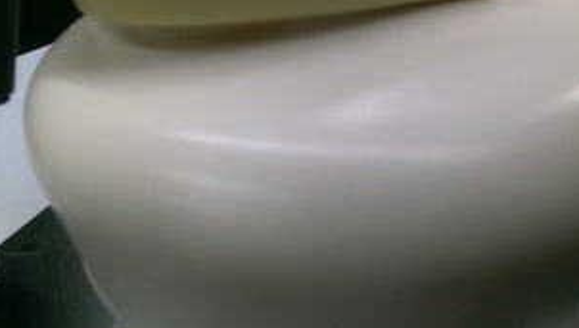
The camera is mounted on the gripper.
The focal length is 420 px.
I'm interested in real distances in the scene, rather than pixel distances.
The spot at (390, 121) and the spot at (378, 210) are 1cm apart.
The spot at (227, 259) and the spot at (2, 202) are 22cm apart.
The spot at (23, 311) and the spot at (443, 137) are 7cm apart.
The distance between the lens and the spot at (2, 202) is 21cm.
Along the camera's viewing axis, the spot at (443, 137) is 4cm out.
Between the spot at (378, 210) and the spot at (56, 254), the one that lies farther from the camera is the spot at (56, 254).
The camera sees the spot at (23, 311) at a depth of 7cm.
